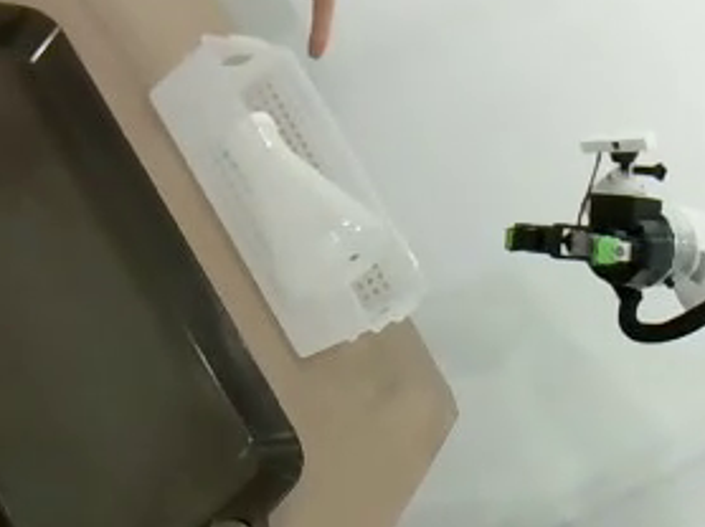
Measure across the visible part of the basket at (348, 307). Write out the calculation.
Actual span ≈ 27.4 cm
Edges: (203, 41), (371, 330)
Span in pixels = √((371 − 203)² + (330 − 41)²) = 334 px
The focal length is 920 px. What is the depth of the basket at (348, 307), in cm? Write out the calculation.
Distance from the camera = focal length × actual span ÷ span in pixels = 920 × 27.4 ÷ 334 = 75.5 cm
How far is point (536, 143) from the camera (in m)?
1.55
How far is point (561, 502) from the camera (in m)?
1.77
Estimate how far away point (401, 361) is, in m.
0.97
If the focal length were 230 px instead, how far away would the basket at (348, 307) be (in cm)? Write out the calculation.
Distance from the camera = focal length × actual span ÷ span in pixels = 230 × 27.4 ÷ 334 = 18.9 cm
